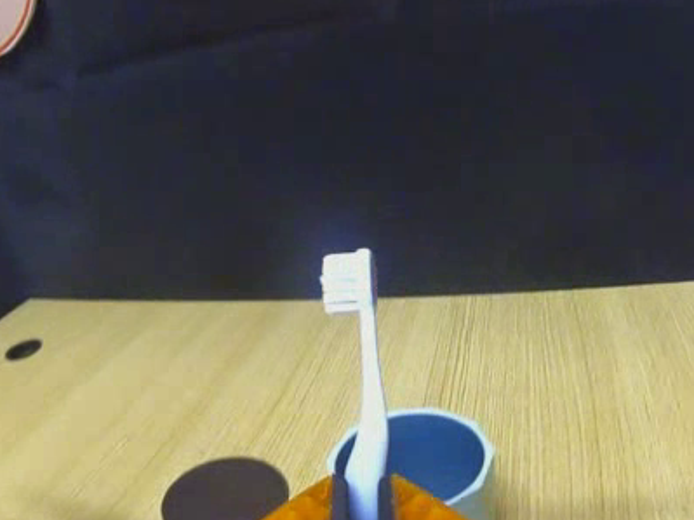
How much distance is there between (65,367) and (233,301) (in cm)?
20.3

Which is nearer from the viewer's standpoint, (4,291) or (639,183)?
(639,183)

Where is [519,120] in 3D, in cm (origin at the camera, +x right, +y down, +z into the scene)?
(14.2, -12.9, 42.9)

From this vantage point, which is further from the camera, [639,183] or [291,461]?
[639,183]

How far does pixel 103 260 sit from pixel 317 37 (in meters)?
0.408

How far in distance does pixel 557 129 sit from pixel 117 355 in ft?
1.580

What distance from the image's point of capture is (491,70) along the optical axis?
0.407m

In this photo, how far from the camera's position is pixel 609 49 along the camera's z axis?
0.368 m

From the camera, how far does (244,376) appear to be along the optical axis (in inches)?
18.17

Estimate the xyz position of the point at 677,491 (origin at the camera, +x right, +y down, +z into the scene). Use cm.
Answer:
(18.6, 15.0, 24.9)

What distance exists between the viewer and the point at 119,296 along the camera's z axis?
0.672 meters

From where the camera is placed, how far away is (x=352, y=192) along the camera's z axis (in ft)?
1.681

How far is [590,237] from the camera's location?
481mm

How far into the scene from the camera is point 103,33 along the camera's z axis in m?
0.458

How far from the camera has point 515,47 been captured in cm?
38.9

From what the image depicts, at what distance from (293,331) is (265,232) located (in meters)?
0.123

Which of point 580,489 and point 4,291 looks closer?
point 580,489
